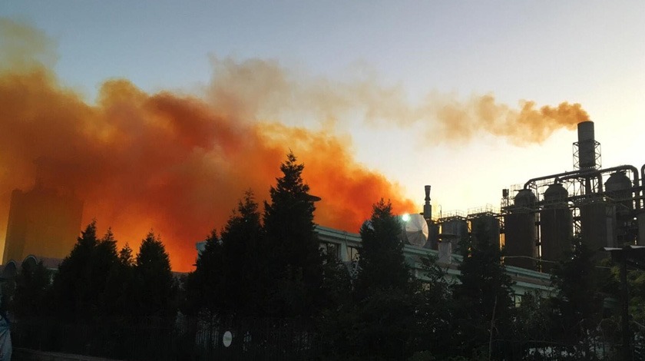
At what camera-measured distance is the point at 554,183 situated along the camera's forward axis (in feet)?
237

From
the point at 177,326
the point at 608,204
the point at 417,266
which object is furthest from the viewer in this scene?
the point at 608,204

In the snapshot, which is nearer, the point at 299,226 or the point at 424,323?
the point at 424,323

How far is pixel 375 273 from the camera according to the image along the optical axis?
817 inches

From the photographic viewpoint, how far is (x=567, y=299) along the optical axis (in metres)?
22.5

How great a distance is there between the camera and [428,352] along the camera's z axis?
55.6 ft

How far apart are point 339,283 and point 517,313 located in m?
6.35

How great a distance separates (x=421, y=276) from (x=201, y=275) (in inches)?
499

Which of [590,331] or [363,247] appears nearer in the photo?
[590,331]

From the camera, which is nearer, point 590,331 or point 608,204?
point 590,331

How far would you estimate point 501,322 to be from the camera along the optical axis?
1852 cm

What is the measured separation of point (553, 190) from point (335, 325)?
2316 inches

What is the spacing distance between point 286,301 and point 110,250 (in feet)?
58.6

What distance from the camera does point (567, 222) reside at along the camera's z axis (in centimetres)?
6662

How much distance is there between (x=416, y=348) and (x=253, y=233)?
36.8 ft

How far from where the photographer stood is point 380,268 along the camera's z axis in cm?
2077

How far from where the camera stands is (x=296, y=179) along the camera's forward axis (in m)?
27.5

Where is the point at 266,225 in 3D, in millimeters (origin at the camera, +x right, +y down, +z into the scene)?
(-2587, 2059, 26859)

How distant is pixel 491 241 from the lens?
22.8m

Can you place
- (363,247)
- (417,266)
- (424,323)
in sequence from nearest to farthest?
(424,323)
(363,247)
(417,266)

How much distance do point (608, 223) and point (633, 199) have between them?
444 cm

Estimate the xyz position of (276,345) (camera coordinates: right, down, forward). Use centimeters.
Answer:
(-171, 607, 2158)

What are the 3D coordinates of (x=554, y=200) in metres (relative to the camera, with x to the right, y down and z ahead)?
(27.78, 2.34, 70.06)
